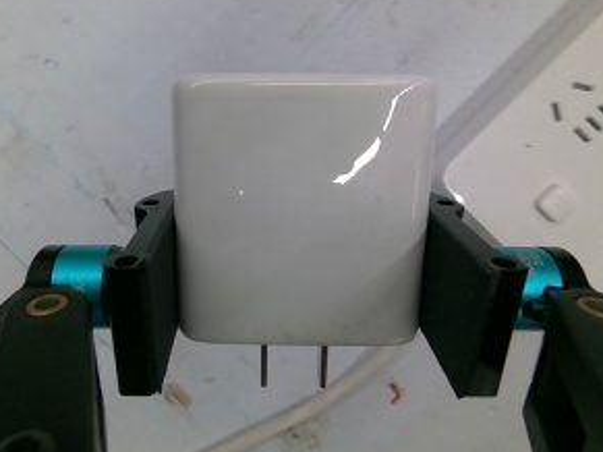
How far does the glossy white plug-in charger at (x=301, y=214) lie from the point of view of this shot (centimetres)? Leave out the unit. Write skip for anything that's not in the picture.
8.7

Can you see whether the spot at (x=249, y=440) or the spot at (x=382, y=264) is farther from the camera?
spot at (x=249, y=440)

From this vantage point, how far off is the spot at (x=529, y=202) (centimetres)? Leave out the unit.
19.6

